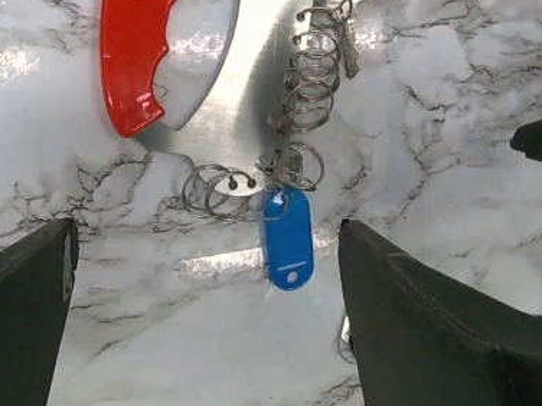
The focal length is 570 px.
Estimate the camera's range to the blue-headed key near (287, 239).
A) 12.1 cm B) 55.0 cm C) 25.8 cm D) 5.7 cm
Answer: C
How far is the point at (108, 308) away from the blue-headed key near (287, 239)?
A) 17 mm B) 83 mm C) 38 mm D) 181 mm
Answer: B
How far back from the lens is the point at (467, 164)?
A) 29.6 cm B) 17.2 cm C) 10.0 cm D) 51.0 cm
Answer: A
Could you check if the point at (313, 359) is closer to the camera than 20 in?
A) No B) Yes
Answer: B
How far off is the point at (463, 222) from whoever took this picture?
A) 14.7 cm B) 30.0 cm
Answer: B
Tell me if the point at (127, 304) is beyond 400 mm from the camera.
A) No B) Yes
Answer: A
